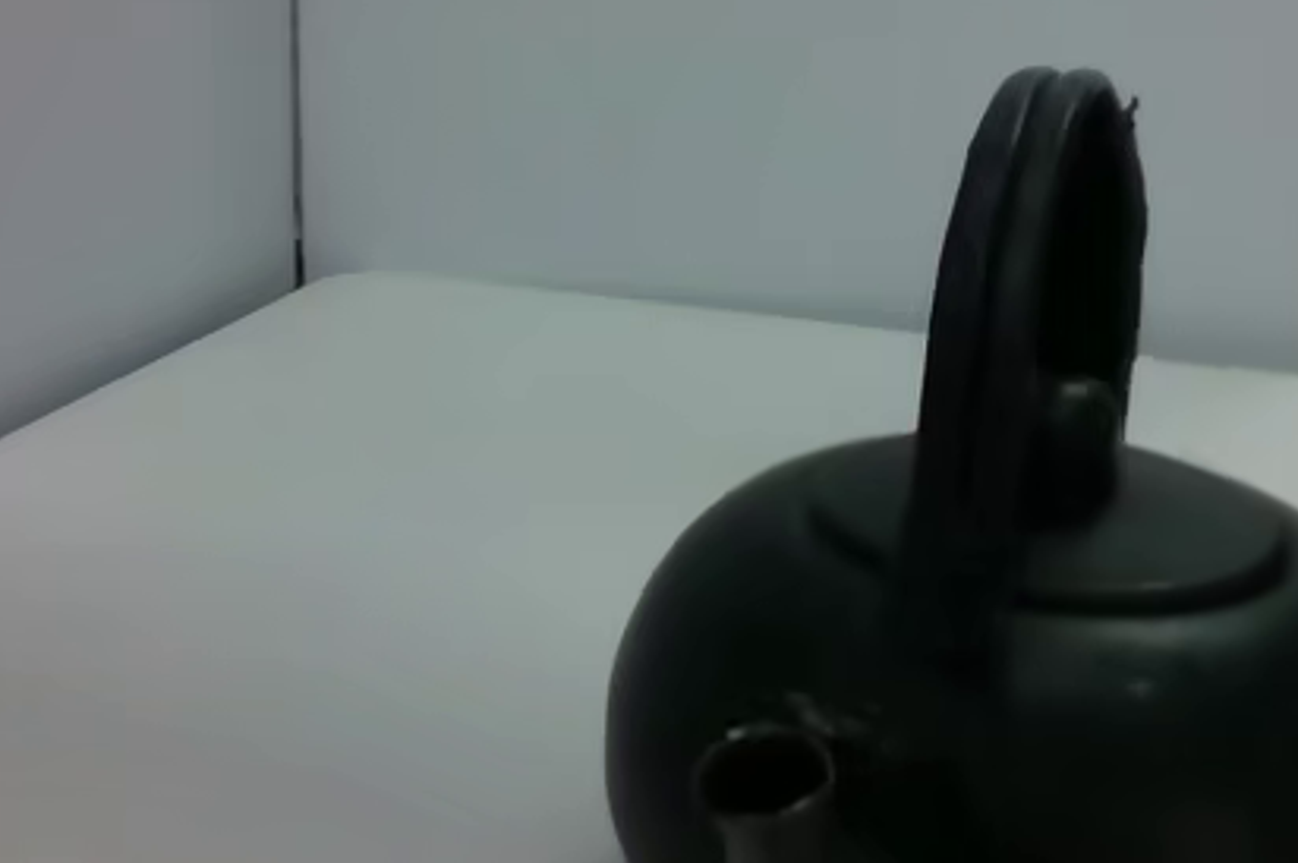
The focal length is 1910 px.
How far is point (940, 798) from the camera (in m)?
0.259
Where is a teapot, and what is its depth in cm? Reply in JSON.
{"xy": [1038, 766], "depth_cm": 26.0}
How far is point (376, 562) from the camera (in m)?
0.511
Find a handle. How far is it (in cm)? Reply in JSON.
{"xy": [1044, 247], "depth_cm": 26.7}
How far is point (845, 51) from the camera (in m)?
0.713
